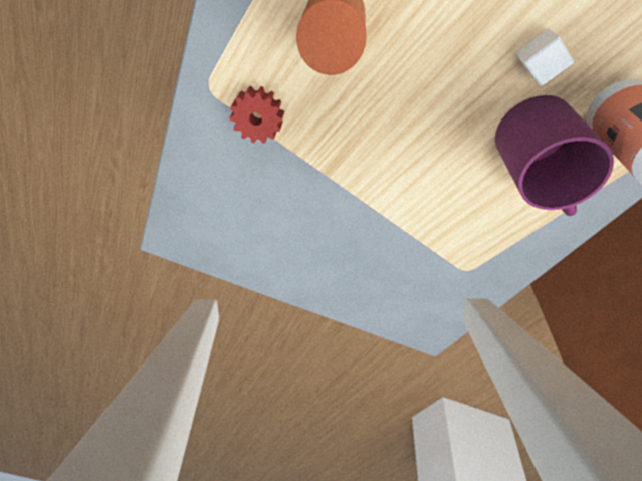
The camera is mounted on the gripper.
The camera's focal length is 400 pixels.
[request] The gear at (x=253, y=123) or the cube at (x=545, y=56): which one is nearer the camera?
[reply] cube
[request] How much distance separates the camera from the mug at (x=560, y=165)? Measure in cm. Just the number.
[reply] 42.1
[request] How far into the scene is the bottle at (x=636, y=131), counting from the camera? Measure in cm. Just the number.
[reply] 34.5
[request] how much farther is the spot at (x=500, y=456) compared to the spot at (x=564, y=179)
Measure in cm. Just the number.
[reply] 147.3
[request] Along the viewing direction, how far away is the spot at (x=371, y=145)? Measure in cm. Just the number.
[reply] 45.1
